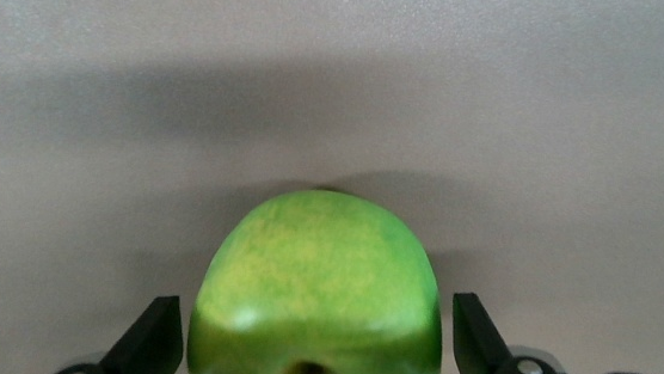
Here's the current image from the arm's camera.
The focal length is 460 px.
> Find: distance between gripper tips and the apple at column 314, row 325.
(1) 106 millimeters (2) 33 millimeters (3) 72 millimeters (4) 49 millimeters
(4)
